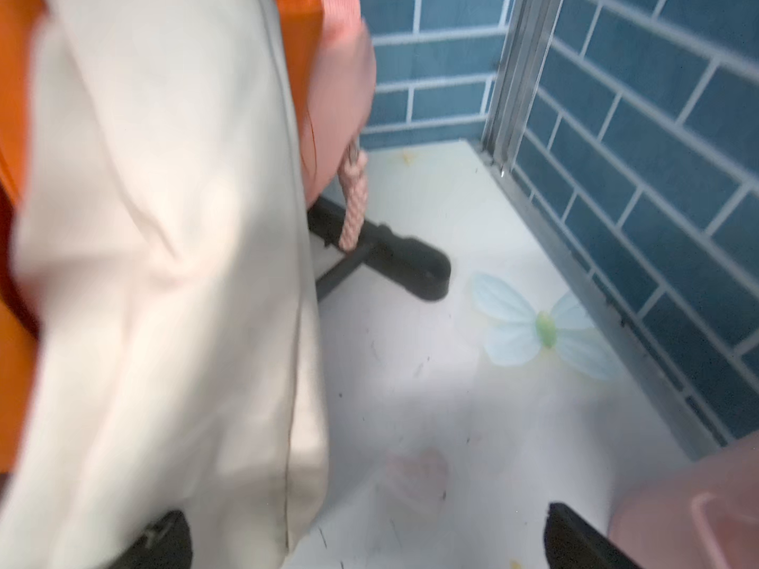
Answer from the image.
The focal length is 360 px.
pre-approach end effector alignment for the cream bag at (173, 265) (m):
left 0.041 and up 0.062
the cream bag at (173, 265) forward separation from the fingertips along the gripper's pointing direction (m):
0.012
